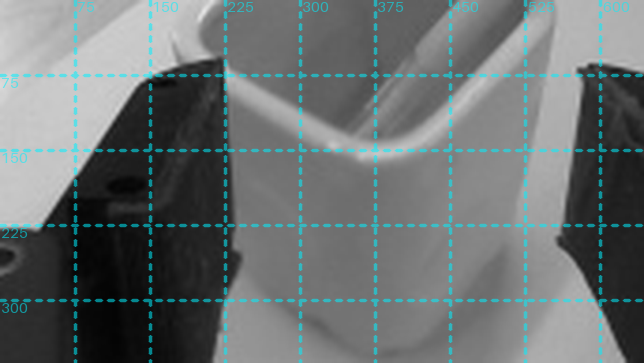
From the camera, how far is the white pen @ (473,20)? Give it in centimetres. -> 21.5 centimetres.
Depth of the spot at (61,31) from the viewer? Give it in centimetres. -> Roughly 41.2 centimetres from the viewpoint.
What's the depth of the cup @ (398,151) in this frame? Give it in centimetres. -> Somewhere near 18.2 centimetres.
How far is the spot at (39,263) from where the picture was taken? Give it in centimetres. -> I'd estimate 7.8 centimetres.
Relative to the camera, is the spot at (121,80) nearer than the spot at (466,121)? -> No
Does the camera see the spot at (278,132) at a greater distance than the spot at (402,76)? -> No
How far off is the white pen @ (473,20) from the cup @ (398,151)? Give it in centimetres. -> Around 5.4 centimetres, point to point.
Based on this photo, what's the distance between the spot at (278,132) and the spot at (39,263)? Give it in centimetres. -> About 11.6 centimetres, straight-line.
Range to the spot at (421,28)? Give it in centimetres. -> The spot at (421,28) sits about 25.1 centimetres away.
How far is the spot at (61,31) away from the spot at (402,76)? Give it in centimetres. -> ~24.4 centimetres
